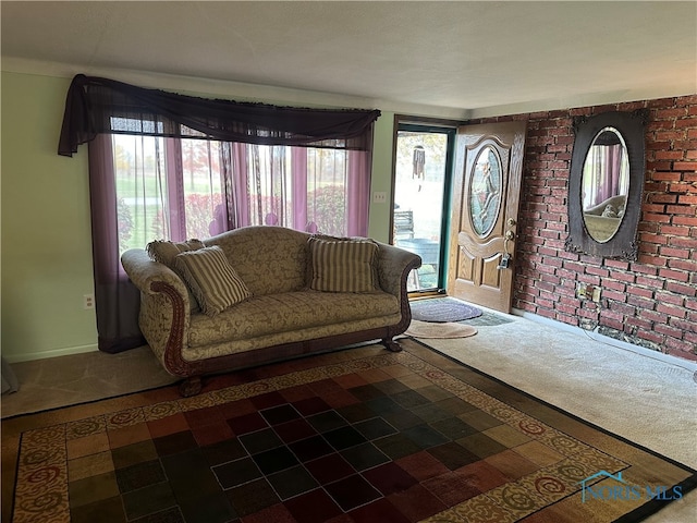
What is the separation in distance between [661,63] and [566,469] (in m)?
2.51

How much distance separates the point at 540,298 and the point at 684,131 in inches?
74.3

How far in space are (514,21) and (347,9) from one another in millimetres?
791

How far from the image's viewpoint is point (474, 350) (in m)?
3.97

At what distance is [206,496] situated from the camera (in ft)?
6.93

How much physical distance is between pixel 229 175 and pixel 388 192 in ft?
5.74

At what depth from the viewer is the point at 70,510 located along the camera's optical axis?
2.00 meters

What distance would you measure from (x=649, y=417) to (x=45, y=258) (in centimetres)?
421

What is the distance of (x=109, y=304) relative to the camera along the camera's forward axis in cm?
370

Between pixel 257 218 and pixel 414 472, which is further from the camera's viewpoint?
pixel 257 218

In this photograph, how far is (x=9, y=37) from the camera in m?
2.70

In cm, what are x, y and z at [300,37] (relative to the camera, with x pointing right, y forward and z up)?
(-26, 262, 122)

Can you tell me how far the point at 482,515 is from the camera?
2.04 meters

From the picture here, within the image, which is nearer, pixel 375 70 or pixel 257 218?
pixel 375 70

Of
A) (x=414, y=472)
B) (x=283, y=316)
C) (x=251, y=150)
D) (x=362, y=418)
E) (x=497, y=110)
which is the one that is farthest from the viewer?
(x=497, y=110)

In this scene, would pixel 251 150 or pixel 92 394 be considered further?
pixel 251 150

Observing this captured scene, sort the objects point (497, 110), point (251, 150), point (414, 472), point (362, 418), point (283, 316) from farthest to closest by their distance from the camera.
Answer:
1. point (497, 110)
2. point (251, 150)
3. point (283, 316)
4. point (362, 418)
5. point (414, 472)

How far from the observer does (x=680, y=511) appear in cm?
211

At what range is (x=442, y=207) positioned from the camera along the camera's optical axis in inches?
231

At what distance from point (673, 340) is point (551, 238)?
1367mm

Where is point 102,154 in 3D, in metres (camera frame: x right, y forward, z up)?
(-1.80, 3.54, 0.79)

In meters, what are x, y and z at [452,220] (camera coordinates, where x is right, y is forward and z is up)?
(1.22, 5.64, 0.48)

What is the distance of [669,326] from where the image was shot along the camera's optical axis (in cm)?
380
